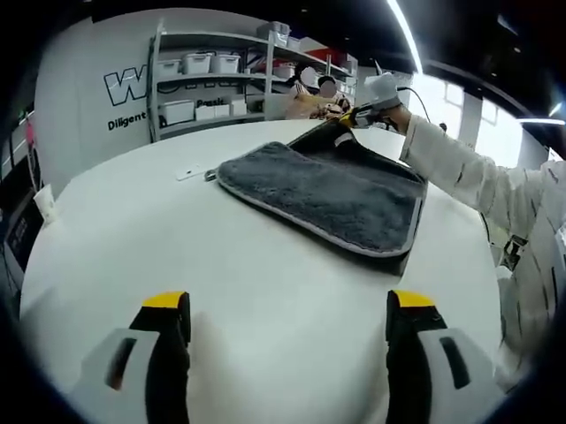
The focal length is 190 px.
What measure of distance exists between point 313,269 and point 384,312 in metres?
0.078

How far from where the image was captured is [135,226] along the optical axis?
0.197 metres

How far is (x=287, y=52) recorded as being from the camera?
2.194m

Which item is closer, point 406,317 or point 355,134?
point 406,317

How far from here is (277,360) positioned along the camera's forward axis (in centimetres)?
9.6

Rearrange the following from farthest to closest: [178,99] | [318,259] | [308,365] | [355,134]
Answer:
[178,99] → [355,134] → [318,259] → [308,365]

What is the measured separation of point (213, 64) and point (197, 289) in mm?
2424

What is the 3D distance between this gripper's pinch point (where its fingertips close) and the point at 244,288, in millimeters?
42

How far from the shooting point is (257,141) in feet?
1.922

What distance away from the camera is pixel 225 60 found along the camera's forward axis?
1536 millimetres

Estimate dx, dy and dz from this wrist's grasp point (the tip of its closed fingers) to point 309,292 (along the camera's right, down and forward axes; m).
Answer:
(0.022, 0.017, 0.022)

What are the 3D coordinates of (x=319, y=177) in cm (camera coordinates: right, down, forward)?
(5.4, -5.7, 29.8)

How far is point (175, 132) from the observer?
1.899 m

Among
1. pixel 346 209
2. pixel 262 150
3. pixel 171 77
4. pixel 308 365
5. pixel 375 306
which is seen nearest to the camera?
pixel 308 365

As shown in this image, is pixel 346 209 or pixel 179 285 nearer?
pixel 179 285

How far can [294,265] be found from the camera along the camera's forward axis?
6.73 inches

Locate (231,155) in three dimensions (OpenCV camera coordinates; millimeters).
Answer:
(-143, -148, 454)

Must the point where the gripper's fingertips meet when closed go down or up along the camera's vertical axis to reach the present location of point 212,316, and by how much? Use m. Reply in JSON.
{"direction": "down", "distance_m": 0.030}

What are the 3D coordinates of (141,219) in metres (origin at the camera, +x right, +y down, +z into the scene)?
(-0.210, 0.011, 0.212)

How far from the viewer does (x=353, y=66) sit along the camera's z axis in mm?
3609

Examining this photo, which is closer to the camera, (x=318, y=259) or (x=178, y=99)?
(x=318, y=259)

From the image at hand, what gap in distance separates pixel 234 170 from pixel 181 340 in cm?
27.4

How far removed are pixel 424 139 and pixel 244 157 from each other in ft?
1.217

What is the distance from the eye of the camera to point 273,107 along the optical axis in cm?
166.0

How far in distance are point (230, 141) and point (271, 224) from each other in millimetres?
485

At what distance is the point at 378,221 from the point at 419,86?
19.330 ft

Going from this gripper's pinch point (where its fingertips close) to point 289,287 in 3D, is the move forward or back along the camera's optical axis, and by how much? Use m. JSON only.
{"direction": "forward", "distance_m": 0.026}
